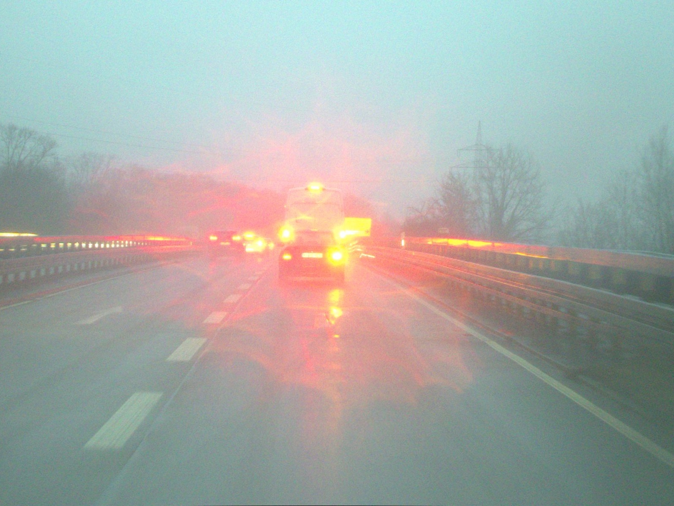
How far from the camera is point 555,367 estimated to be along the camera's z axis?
49.7 feet

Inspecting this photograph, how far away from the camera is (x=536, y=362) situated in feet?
52.9

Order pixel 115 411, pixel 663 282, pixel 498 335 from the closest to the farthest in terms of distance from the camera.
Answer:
pixel 115 411
pixel 663 282
pixel 498 335

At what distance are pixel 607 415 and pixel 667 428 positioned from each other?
0.94 meters

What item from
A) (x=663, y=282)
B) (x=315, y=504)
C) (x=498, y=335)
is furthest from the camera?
(x=498, y=335)

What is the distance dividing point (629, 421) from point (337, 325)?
946 inches

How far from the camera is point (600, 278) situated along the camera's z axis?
59.3ft

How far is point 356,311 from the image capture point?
116 ft

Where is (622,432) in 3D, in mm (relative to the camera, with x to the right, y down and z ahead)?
(2175, 1354, 11031)

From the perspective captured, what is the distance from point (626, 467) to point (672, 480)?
29 cm

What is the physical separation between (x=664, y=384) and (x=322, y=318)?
22695 millimetres

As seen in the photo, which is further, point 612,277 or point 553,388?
point 612,277

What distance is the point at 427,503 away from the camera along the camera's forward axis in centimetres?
792

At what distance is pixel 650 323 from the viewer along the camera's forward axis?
13459 mm

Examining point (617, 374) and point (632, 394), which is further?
point (617, 374)

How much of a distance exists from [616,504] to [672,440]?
92.3 inches

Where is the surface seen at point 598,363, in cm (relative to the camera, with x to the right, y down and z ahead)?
(260, 109, 1442)

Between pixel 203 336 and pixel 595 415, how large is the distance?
7.79m

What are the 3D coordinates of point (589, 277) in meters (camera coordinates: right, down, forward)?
(3.34, 0.32, 19.16)

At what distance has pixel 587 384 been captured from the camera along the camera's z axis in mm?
13625

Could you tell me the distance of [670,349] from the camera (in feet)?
44.8

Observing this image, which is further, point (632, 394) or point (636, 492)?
point (632, 394)

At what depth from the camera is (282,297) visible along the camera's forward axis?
1392 inches
